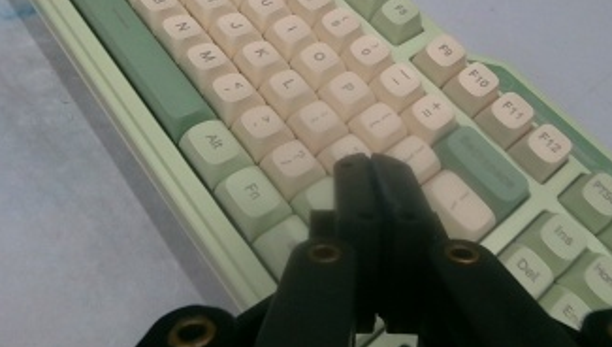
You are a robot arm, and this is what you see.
In this picture, how far from the camera is the spot at pixel (127, 48)? Answer in a sentence. Along the camera's viewing axis, the spot at pixel (127, 48) is 6.4 inches out.
For this photo, is the spot at pixel (507, 19) or the spot at pixel (145, 165) closer to the camera? Answer in a sentence. Weighing the spot at pixel (507, 19) against the spot at pixel (145, 165) for camera distance, the nearer is the spot at pixel (145, 165).
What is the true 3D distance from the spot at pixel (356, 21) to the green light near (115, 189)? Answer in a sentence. I can't find the green light in this picture.
Is the keys near (313, 93) more distant from the camera than 10 inches? True or false? False
